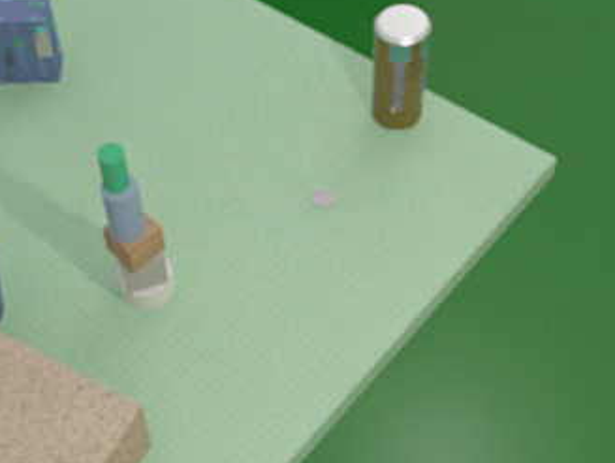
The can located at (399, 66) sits 116.0 cm from the camera.
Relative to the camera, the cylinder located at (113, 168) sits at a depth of 96.3 cm.
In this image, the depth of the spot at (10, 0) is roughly 123.3 cm.
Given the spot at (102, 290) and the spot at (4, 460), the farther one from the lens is the spot at (102, 290).
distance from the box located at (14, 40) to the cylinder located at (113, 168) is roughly 35.0 cm
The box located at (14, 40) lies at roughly 123.5 cm from the camera.
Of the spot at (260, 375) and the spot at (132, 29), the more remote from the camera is the spot at (132, 29).
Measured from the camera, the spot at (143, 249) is 104.5 cm away.
